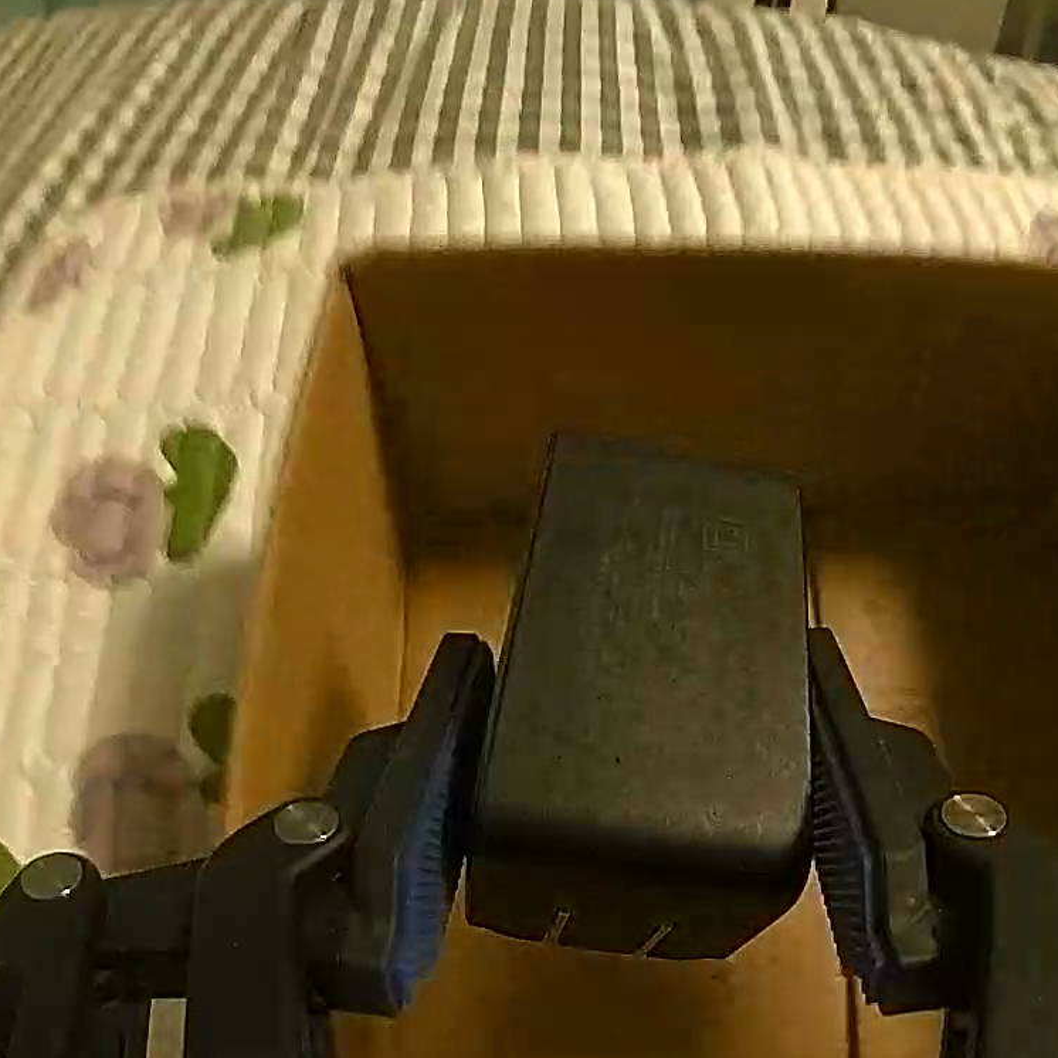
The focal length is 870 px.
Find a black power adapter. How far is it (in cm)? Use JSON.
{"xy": [638, 816], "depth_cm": 8.4}
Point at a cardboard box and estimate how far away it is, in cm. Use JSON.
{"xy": [1040, 470], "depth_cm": 24.6}
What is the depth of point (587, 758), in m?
0.088
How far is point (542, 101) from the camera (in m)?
0.388
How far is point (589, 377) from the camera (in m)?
0.201
